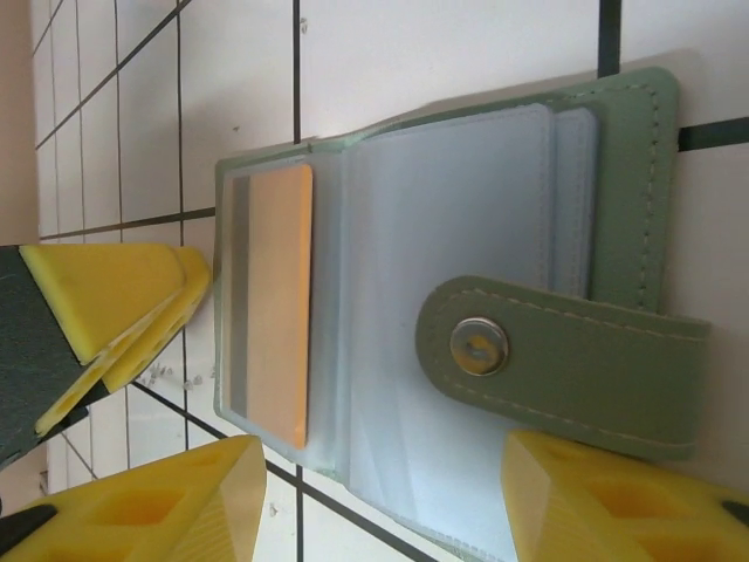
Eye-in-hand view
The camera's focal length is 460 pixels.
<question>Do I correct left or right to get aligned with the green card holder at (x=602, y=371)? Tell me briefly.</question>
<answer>Horizontally, the green card holder at (x=602, y=371) is offset from the gripper to the right.</answer>
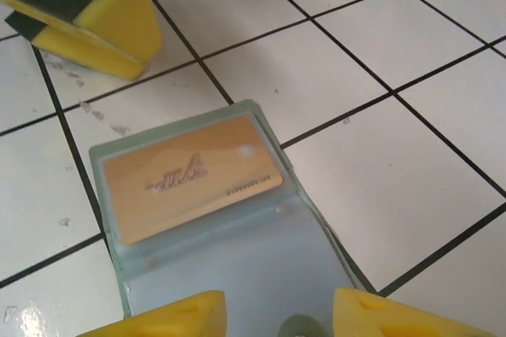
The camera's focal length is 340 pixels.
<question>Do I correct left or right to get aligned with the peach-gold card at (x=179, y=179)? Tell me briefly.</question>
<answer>Horizontally, the peach-gold card at (x=179, y=179) is offset from the gripper to the left.</answer>
